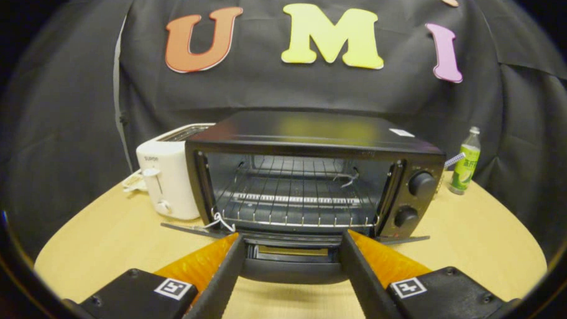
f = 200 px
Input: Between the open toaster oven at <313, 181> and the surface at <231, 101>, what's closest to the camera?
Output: The open toaster oven at <313, 181> is nearer.
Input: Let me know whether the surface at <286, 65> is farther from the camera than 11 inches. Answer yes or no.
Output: Yes.
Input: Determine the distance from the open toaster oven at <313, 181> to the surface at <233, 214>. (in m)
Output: It's about 0.190 meters.
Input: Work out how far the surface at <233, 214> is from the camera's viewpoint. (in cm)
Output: Somewhere near 30.7 centimeters.
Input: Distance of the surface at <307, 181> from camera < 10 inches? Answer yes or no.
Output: No.
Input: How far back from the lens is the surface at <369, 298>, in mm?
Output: It's 70 millimeters away.
